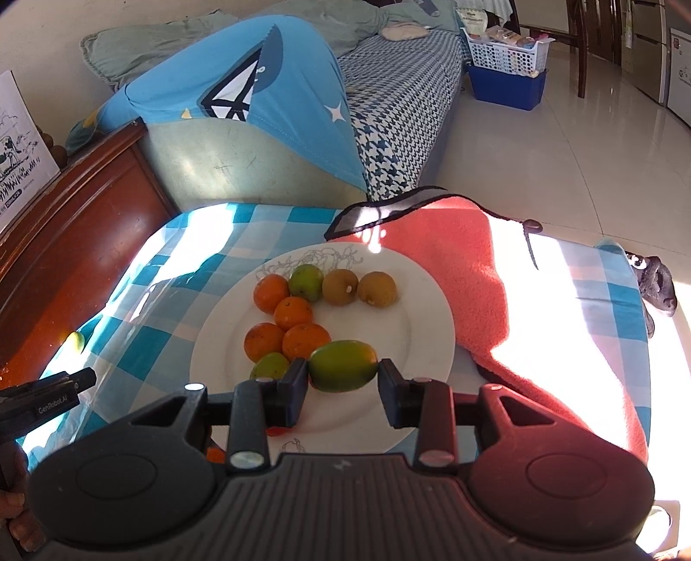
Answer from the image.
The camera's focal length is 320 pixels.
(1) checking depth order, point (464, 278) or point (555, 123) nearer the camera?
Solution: point (464, 278)
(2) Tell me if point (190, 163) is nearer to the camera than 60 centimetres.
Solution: yes
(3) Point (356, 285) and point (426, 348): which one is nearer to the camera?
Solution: point (426, 348)
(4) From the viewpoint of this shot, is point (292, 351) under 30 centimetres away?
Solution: yes
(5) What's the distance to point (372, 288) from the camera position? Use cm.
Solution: 23.5 centimetres
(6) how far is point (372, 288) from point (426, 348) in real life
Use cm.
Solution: 6.0 centimetres
